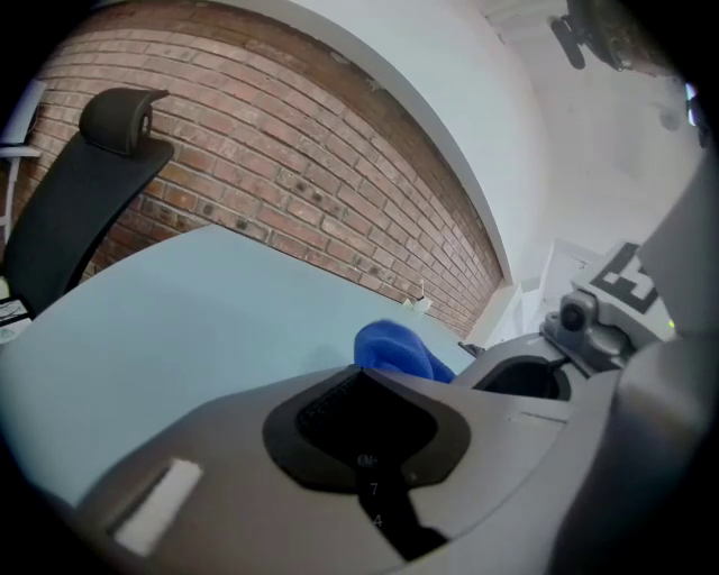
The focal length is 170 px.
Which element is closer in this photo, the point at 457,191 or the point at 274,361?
the point at 274,361

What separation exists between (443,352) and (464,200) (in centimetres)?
81.5

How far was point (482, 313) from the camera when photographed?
1.487m

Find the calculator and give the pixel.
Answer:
[371, 493]

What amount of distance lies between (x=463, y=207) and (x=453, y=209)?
0.315 ft

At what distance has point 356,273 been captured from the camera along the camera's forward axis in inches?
26.44

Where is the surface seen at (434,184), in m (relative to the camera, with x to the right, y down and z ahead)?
(0.338, -0.458, 0.666)

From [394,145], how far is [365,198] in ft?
0.799

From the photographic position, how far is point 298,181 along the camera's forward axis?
1.473 ft

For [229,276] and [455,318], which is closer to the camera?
[229,276]

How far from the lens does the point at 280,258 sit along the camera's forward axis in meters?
0.445

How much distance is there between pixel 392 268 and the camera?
0.746 meters

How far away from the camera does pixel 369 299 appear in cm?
57.5

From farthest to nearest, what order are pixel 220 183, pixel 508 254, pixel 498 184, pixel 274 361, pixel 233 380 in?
pixel 508 254
pixel 498 184
pixel 220 183
pixel 274 361
pixel 233 380

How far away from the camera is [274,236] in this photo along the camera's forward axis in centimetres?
48.4

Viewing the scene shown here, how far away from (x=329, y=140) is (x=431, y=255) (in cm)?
68.2

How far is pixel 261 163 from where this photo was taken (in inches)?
15.00

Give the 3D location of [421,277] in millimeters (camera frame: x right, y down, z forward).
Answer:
(327, -41, 859)

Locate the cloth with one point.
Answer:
(393, 345)
